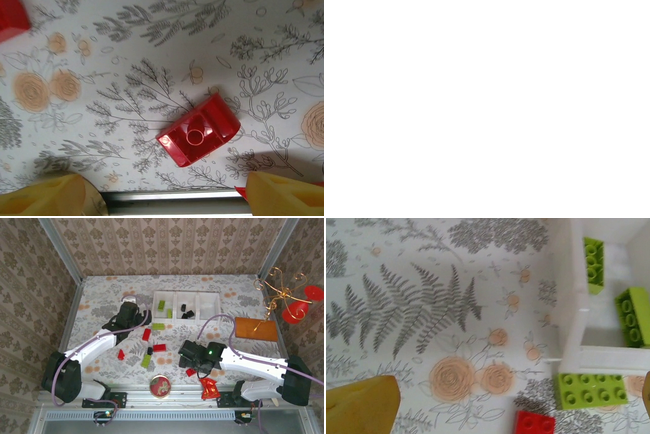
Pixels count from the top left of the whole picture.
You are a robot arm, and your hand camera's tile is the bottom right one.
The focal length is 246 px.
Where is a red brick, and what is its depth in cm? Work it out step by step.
Pixel: (534, 429)
Endpoints: (514, 428), (554, 431)
Apparent span = sqrt((554 - 514)**2 + (431 - 428)**2) = 40 px
Actual span ~ 3.3 cm
Distance = focal length * actual span / apparent span = 246 * 3.3 / 40 = 20.3 cm
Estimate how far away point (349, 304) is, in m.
0.23
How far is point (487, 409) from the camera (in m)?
0.22
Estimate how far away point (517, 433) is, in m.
0.20
